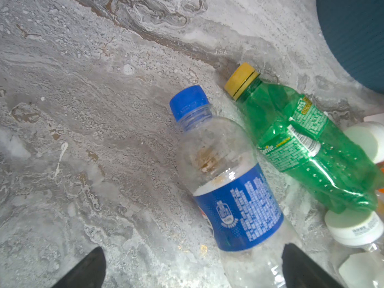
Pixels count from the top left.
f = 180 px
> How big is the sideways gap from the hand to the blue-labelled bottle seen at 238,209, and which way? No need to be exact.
Right by 3 centimeters.
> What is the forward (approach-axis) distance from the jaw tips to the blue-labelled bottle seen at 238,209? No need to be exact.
3 centimeters.
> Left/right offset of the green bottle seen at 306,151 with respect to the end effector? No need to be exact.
Right by 9 centimeters.
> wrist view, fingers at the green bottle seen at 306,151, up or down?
Up.
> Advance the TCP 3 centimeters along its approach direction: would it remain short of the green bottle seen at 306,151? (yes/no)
Yes.
